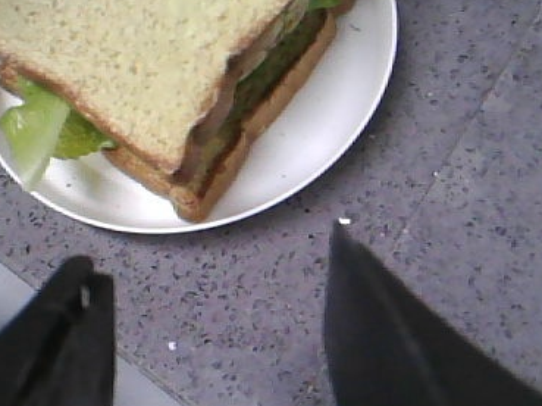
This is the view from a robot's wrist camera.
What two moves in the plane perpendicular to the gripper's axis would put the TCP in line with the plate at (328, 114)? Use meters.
In the end effector's frame, pointing the fingers straight at the plate at (328, 114) calls for a shift of 0.047 meters to the right and 0.035 meters down.
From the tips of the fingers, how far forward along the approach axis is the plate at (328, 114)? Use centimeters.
In the pointing direction, the distance still to close between the jaws and the plate at (328, 114) is 17.5 centimeters.
